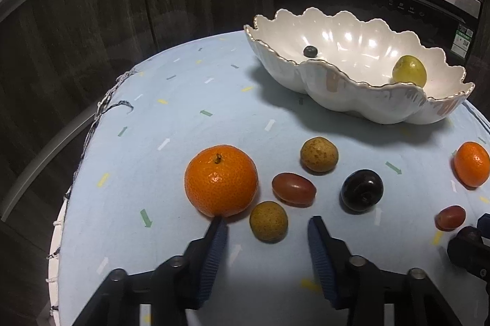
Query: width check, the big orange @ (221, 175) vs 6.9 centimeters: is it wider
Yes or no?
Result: no
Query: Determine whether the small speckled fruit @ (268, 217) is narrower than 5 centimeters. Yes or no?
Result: yes
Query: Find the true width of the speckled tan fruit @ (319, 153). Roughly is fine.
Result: 3 centimeters
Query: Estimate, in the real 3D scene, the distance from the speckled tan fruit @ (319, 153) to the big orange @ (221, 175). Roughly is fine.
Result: 7 centimeters
